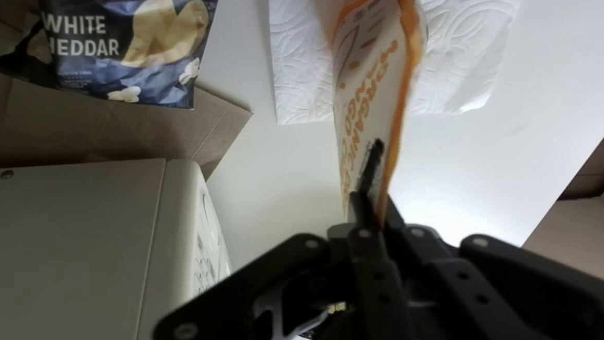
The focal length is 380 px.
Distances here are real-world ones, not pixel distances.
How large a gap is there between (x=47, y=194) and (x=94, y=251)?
7.1 centimetres

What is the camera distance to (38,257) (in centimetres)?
24.1

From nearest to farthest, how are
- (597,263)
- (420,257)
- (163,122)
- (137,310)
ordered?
(420,257)
(137,310)
(163,122)
(597,263)

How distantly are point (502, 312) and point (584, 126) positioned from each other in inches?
15.09

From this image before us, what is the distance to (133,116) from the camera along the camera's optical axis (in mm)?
297

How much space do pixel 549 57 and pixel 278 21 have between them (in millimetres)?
226

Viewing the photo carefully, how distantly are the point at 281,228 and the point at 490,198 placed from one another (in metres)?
0.243

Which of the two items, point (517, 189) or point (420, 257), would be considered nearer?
point (420, 257)

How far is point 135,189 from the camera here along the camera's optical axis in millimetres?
289

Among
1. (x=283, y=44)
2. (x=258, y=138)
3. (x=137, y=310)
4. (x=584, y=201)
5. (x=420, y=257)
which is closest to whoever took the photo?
(x=420, y=257)

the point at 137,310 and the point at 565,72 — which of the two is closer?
the point at 137,310

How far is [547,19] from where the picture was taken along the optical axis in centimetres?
29.2

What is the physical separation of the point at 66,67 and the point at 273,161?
0.191 m

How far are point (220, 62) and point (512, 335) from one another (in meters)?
0.254

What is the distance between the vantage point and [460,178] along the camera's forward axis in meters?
0.408

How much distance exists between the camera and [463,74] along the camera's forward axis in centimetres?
30.8

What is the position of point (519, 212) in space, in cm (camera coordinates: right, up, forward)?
(26.6, -5.2, 46.6)

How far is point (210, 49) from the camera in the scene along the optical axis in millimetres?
272

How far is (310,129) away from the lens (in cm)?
33.4

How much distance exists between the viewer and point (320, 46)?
27.5 centimetres

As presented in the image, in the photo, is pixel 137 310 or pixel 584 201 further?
pixel 584 201

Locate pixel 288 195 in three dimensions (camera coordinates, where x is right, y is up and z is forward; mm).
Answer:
(-14, -27, 391)

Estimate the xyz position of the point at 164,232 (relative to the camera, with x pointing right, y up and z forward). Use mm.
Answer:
(-95, -43, 261)
